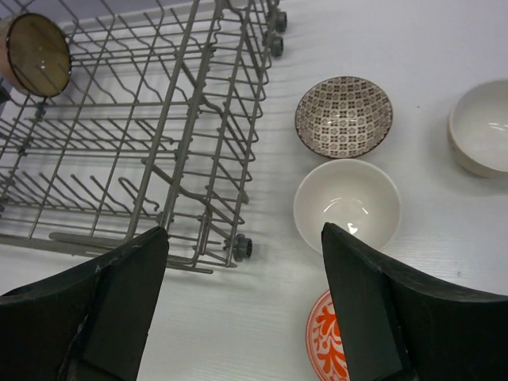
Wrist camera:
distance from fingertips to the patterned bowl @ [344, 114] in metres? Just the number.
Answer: 0.339
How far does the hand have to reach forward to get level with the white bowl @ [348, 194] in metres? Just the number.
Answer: 0.167
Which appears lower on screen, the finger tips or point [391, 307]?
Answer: point [391, 307]
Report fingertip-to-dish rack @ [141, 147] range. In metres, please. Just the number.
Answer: 0.392
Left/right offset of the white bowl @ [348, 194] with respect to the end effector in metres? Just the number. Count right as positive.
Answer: 0.121
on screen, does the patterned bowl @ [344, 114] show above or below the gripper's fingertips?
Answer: above
